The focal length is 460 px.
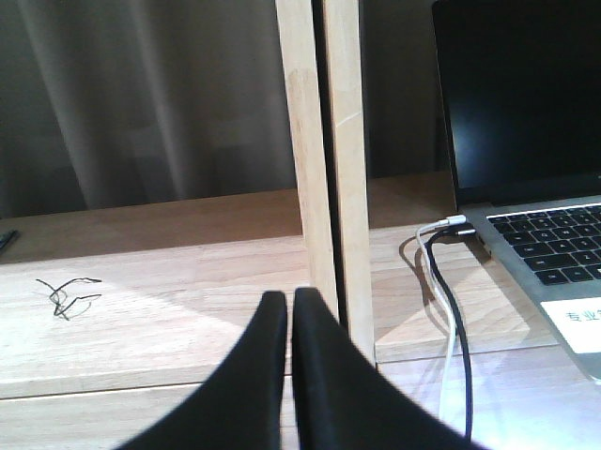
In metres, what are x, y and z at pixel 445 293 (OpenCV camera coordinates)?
(0.121, 0.068, 0.364)

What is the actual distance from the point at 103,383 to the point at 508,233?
363 mm

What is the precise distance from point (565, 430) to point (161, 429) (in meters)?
0.436

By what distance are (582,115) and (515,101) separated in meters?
0.070

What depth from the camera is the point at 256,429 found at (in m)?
0.062

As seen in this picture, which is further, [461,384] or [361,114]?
[461,384]

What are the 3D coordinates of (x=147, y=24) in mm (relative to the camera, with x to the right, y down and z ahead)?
(-179, -230, 593)

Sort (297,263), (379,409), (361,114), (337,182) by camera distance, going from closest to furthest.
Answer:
(379,409), (361,114), (337,182), (297,263)

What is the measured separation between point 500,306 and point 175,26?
0.495 metres

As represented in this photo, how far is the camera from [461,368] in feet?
1.131

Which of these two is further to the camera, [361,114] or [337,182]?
[337,182]

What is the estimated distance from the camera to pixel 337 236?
0.316 meters

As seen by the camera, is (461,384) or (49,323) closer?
(461,384)

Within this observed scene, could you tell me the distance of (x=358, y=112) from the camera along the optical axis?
10.56 inches

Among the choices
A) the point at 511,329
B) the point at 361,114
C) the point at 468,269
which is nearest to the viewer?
the point at 361,114

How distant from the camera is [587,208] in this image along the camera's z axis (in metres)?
0.450

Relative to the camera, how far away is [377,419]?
0.065 m

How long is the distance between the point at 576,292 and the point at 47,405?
0.408m

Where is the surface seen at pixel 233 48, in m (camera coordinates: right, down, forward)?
(-0.074, -0.209, 0.616)

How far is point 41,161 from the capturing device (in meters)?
0.673

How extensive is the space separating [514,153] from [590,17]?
0.156 metres

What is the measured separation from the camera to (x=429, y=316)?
36.3 centimetres

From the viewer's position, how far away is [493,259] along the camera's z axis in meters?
0.419
